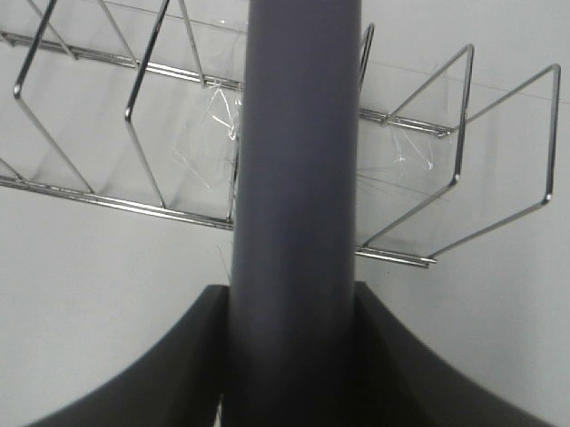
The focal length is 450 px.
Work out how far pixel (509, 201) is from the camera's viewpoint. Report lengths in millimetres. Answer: 271
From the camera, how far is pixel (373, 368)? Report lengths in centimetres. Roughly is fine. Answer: 9
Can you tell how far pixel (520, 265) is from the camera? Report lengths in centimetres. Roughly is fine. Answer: 26
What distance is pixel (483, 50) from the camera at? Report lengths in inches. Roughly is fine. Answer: 11
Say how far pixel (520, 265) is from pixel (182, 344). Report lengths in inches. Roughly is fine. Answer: 9
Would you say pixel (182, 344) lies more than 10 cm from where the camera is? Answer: no
